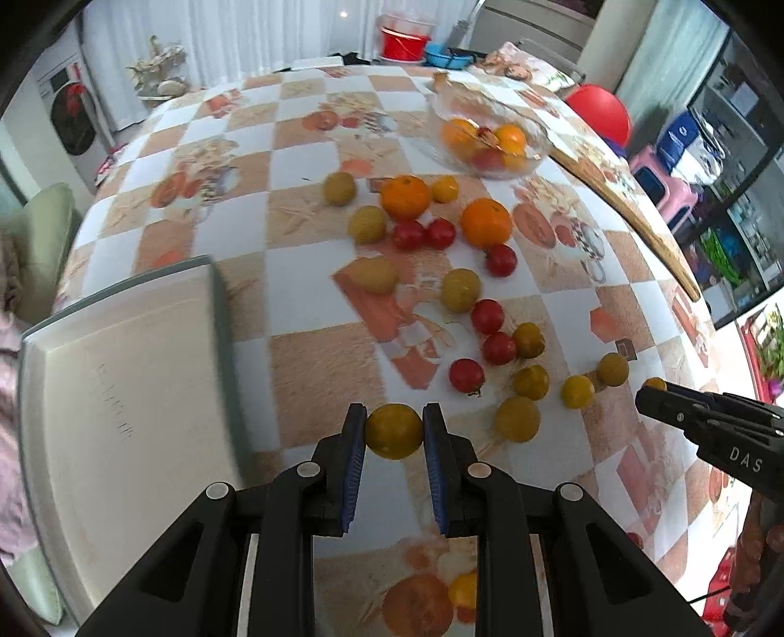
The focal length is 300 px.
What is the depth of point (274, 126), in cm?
25.5
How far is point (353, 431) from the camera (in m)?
0.101
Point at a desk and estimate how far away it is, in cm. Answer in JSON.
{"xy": [314, 275], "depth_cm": 19.1}
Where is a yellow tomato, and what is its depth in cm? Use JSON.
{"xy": [393, 431], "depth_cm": 11.2}
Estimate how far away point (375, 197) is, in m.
0.223
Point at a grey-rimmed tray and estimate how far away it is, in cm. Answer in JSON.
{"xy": [221, 314], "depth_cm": 15.1}
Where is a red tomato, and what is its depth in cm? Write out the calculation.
Location: (467, 376)
Edge pixels: (449, 367), (482, 384)
Apparent size = sqrt((482 - 449)**2 + (384 - 367)**2) = 37 px
Actual size ~ 2.1 cm
Distance = focal length * actual size / apparent size = 300 * 2.1 / 37 = 17.0 cm
